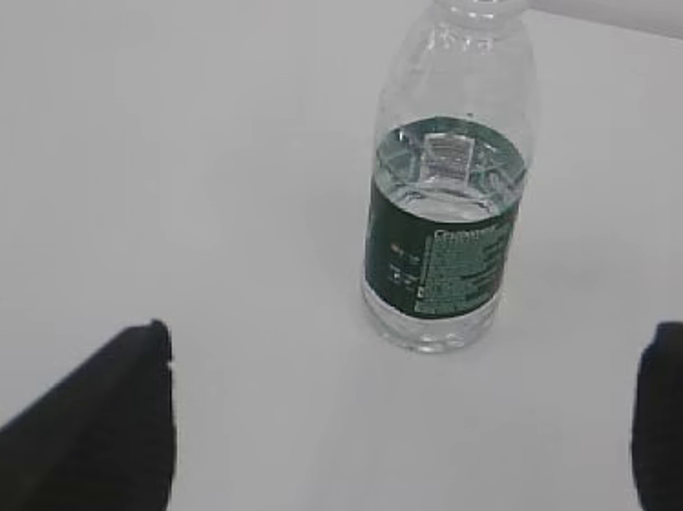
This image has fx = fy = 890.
Give the depth of pixel (358, 444) relative to the camera.
1) 91.2 centimeters
2) 34.5 centimeters
3) 56.1 centimeters
4) 21.2 centimeters
Answer:
2) 34.5 centimeters
What is the depth value of pixel (117, 183)?
1) 21.8 centimeters
2) 43.8 centimeters
Answer:
2) 43.8 centimeters
Using depth, how far is pixel (143, 104) from pixel (358, 444)?
1) 12.1 centimeters
2) 23.2 centimeters
Answer:
2) 23.2 centimeters
